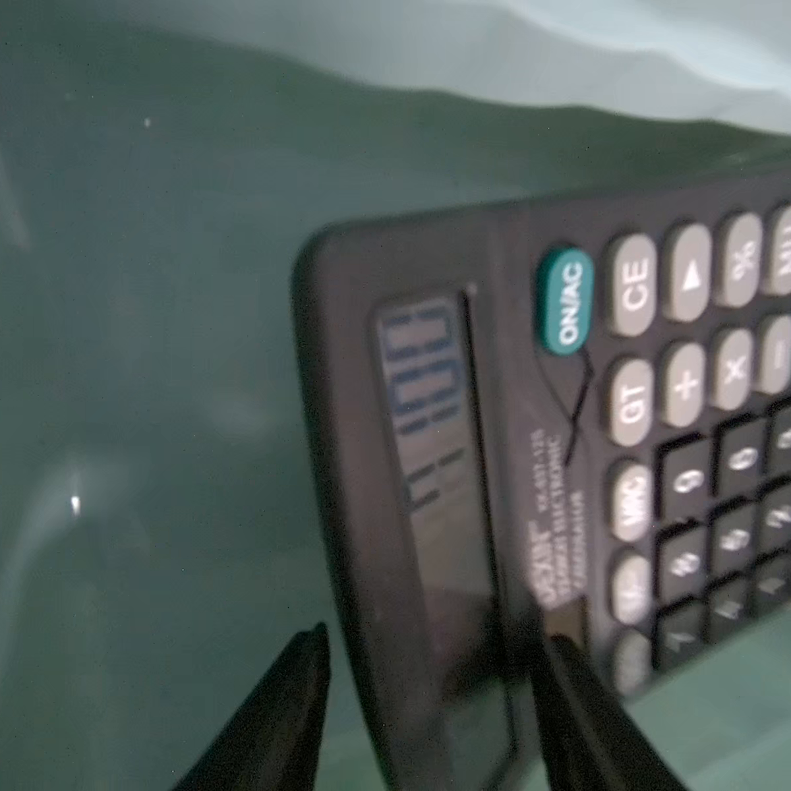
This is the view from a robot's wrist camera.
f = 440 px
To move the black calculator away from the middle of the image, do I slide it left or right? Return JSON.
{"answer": "right"}
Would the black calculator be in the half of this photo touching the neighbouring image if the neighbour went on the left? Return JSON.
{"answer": "no"}
